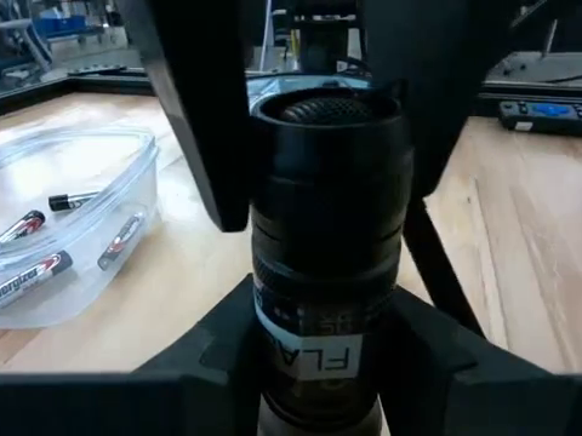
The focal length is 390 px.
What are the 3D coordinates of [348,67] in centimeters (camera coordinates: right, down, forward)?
(6.6, -17.5, 45.7)

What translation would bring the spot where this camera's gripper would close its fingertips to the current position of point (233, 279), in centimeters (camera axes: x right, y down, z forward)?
(-3.5, 1.0, 8.3)

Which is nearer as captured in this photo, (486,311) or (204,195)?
(204,195)

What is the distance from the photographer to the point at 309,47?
445 millimetres

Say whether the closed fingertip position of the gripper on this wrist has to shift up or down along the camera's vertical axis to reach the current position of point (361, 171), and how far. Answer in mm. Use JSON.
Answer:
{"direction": "up", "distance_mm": 27}

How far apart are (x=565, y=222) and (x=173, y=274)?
224 mm

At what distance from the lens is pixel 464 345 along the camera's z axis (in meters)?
0.066

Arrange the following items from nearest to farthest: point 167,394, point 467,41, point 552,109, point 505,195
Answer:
point 167,394, point 467,41, point 505,195, point 552,109

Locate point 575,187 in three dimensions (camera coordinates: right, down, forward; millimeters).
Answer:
(192, -21, 270)

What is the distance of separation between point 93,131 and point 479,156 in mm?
348

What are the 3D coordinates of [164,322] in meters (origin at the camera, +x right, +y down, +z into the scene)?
(-0.055, 0.046, 0.168)

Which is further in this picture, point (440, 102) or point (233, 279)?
point (233, 279)

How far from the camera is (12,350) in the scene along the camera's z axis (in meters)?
0.155

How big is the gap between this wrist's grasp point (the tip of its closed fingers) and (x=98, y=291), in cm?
12.6

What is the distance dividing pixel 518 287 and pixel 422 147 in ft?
0.475

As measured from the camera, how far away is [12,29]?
8.779 feet

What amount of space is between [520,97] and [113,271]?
41.0 centimetres

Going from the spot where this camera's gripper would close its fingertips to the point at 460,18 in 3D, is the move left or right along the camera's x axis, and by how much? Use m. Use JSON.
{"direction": "right", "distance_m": 0.021}

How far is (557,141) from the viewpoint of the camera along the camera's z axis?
1.125 feet

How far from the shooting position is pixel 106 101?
1.639 feet

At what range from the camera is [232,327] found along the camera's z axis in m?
0.072

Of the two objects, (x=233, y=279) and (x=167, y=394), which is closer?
(x=167, y=394)

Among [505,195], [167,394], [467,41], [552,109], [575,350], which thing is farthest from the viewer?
[552,109]

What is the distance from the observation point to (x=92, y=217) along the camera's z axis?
6.87 inches

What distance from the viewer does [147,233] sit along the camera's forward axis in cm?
22.9

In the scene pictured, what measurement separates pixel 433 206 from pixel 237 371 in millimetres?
217

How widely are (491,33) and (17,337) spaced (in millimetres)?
195
